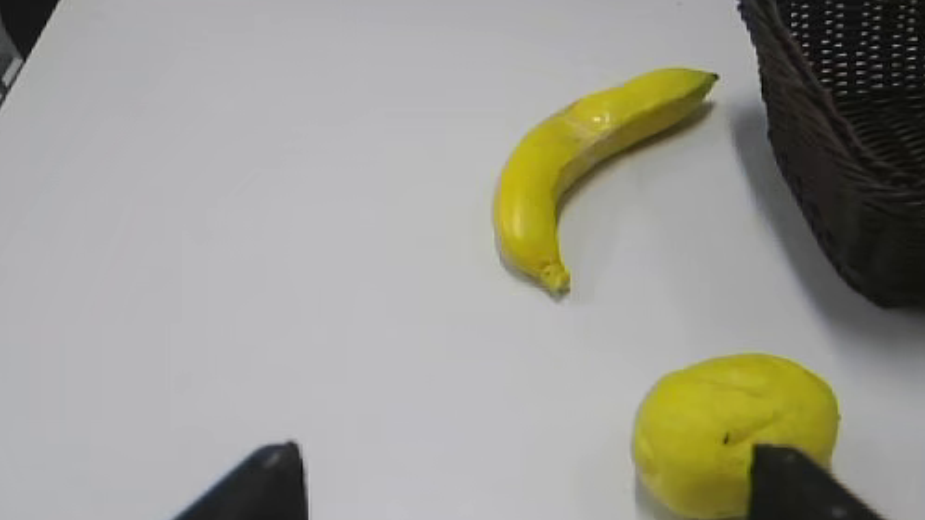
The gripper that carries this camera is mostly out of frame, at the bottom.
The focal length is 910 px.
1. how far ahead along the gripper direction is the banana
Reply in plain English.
The forward offset of the banana from the gripper's fingertips along the gripper's pointing direction is 15.6 inches.
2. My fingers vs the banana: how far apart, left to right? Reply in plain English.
Relative to the jaws, the side-to-side position of the banana is 1.4 inches to the right.
